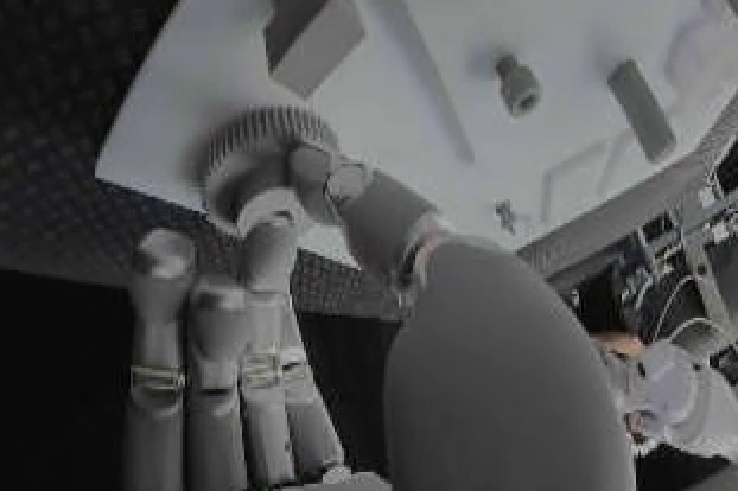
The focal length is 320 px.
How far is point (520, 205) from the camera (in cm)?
24.2
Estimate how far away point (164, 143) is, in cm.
10.3
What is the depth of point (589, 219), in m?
0.36
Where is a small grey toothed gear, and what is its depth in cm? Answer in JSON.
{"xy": [255, 138], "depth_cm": 10.7}
